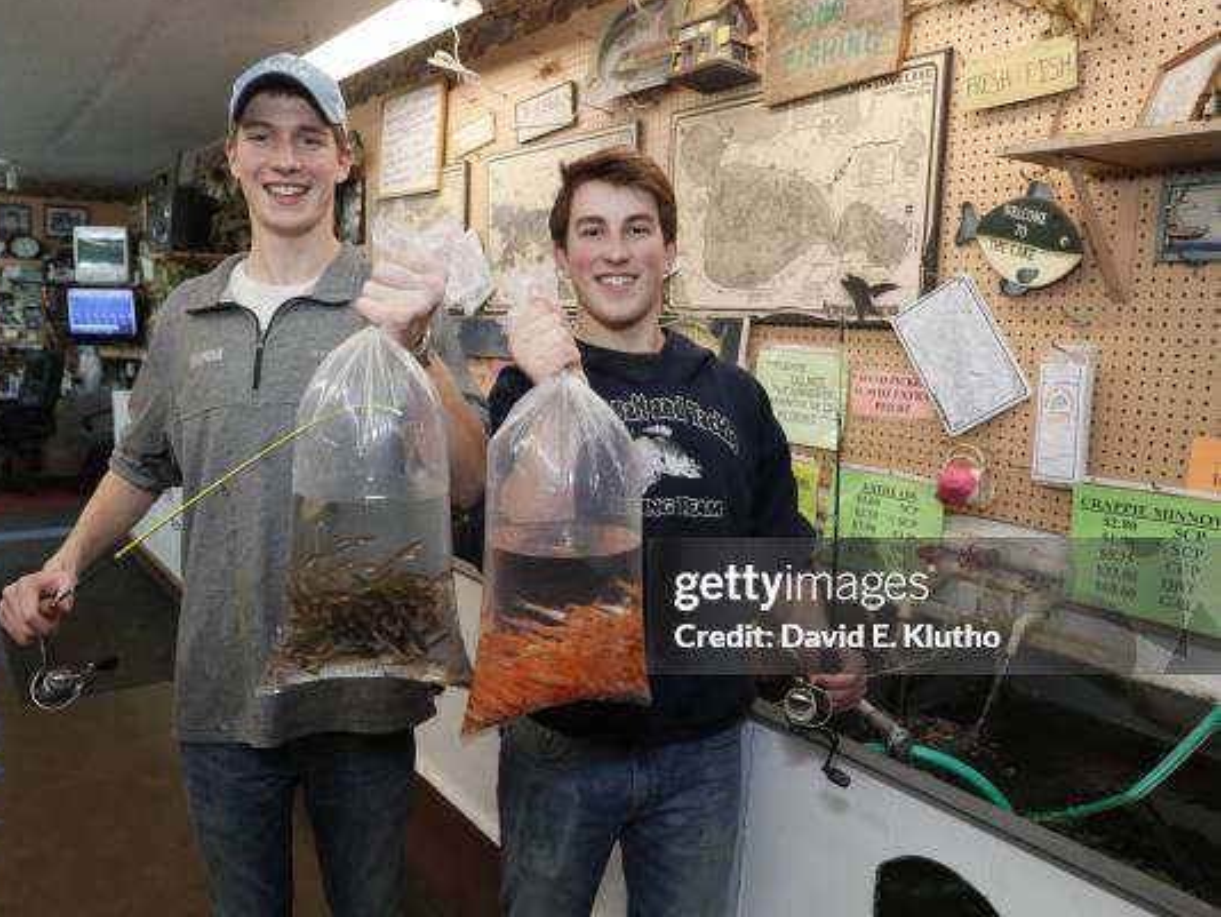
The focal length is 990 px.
### The fishing reel at <815, 723> or the plastic bag of minnows at <561, 559>: which one is farther away from the camera?
the fishing reel

### Estimate the camera's range to the gray fleece jacket at <248, 517>. A rough figure will do.
approx. 1.3 m

### What's the length of the vector from the navy blue shirt at <684, 499> to point <773, 508>? A rough figure will do.
approx. 0.2 m

### Identify whichever of point <522, 527> and point <705, 671> lies farther from the camera.
point <705, 671>

### Does point <773, 508> fall at a range of less than 0.6 m from the camera? Answer yes or no.
no

